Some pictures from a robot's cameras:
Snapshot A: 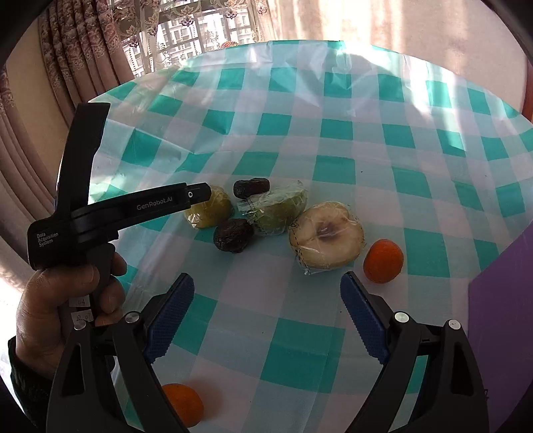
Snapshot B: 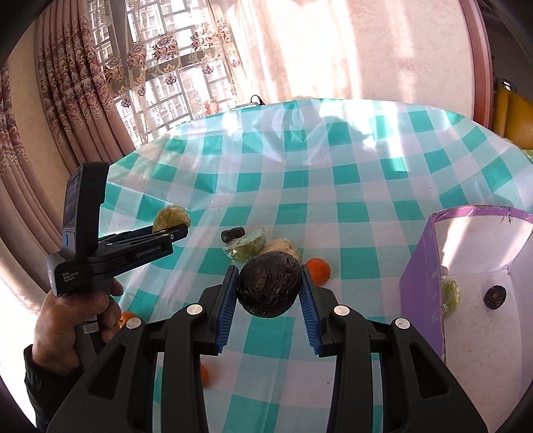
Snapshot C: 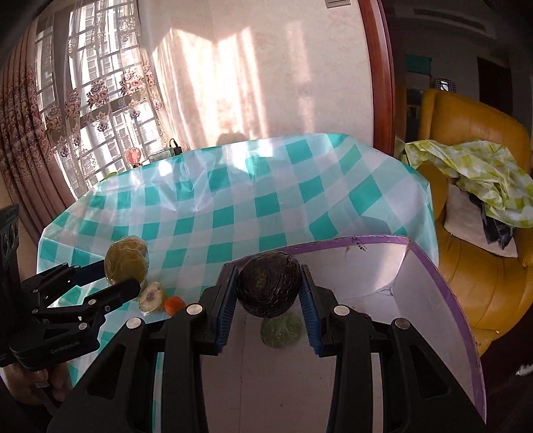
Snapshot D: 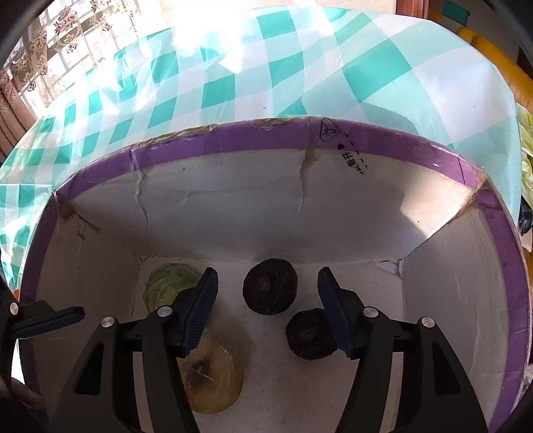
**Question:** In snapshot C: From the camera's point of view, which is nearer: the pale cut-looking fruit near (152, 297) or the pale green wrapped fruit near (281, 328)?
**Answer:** That's the pale green wrapped fruit.

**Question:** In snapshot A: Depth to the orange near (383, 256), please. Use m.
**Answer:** Estimated at 0.138 metres.

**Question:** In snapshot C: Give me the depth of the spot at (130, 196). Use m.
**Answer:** 0.532 metres, roughly.

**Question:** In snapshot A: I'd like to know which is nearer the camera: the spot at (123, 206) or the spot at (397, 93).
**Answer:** It's the spot at (123, 206).

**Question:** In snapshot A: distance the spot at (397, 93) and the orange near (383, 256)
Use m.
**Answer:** I get 0.346 metres.

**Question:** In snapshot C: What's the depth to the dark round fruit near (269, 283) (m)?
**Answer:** Roughly 0.104 metres.

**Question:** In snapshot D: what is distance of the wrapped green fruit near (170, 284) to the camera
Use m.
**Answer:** Roughly 0.127 metres.

